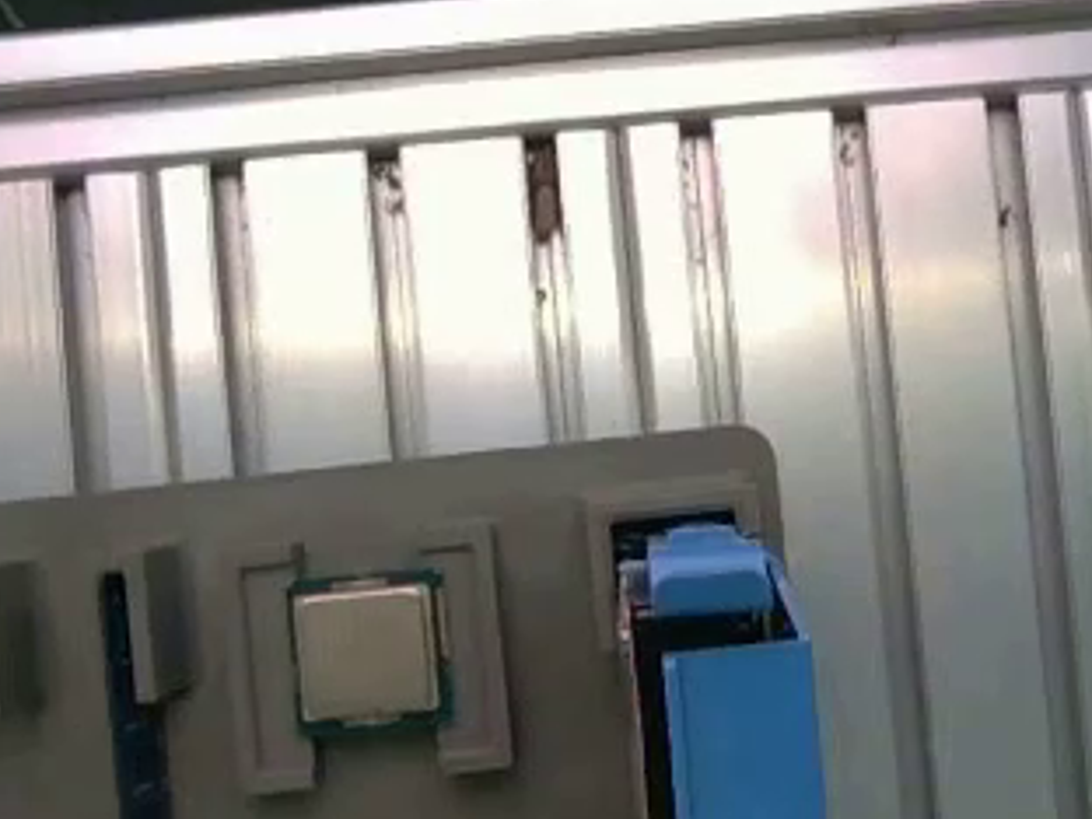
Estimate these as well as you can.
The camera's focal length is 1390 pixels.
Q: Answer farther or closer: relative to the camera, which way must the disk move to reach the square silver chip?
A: farther
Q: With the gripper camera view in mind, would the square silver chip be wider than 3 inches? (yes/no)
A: No.
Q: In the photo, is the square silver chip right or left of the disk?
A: left
